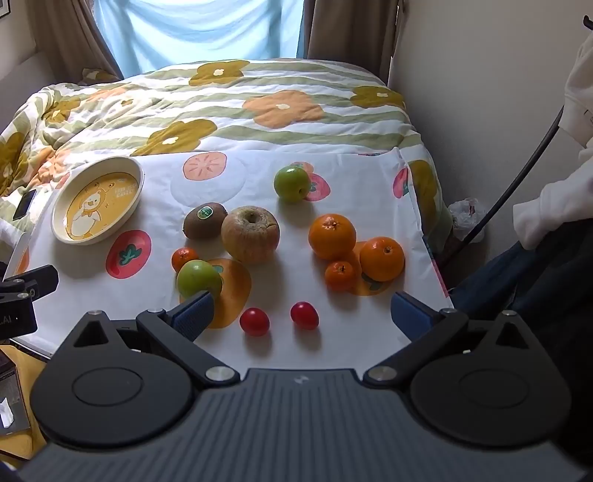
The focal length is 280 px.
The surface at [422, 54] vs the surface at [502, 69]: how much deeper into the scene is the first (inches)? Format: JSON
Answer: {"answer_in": 16.7}
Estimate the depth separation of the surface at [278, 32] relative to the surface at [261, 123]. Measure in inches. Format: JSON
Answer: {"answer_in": 18.7}
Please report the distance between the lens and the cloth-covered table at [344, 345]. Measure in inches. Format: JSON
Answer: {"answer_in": 11.7}
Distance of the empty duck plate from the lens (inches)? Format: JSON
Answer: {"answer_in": 15.6}
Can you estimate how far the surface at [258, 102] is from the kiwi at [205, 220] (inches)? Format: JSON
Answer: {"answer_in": 29.5}
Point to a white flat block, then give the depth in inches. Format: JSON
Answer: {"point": null, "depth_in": null}
